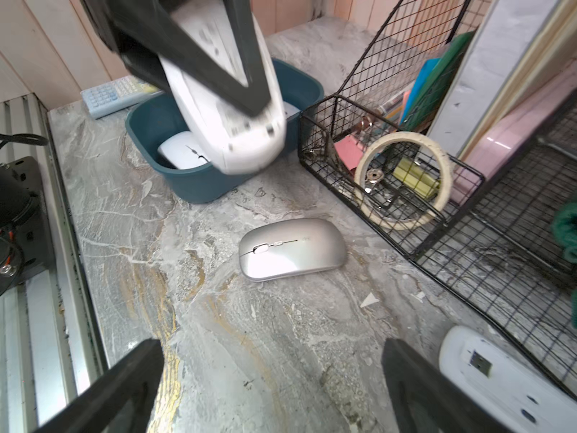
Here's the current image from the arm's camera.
The breadth of the silver mouse at (293, 248) is about 0.057 meters.
The longest visible dimension of the silver mouse at (293, 248) is 0.111 meters.
Between the storage box and the pale calculator, the one closer to the camera is the storage box.
Between the cream tape roll and the upturned white mouse at (504, 379), the one that comes first in depth is the upturned white mouse.
